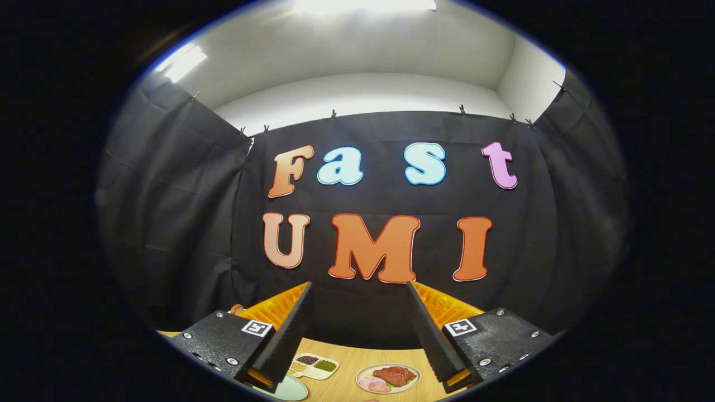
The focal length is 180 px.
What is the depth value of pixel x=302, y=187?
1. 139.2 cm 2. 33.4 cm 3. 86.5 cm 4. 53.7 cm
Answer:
3. 86.5 cm
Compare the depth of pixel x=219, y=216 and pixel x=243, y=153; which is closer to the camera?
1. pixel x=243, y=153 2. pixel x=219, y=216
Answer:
2. pixel x=219, y=216
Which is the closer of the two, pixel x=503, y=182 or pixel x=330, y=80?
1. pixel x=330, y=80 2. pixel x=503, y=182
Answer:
2. pixel x=503, y=182
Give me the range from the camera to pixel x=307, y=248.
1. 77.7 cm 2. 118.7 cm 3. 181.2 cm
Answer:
1. 77.7 cm
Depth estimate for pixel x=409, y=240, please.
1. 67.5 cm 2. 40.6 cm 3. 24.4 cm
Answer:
1. 67.5 cm
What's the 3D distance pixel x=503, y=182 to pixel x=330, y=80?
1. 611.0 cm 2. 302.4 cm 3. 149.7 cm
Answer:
3. 149.7 cm
